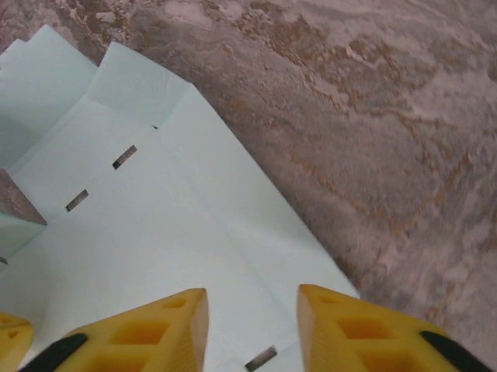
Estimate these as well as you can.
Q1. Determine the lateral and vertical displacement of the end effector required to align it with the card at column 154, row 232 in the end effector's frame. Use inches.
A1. You'd move 2.4 inches to the left and 1.4 inches down.

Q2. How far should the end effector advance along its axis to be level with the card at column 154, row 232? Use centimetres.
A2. Still 9.0 centimetres.

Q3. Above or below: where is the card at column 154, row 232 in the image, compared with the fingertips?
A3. In the image, the card at column 154, row 232 is above the fingertips.

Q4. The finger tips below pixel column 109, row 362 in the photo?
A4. No.

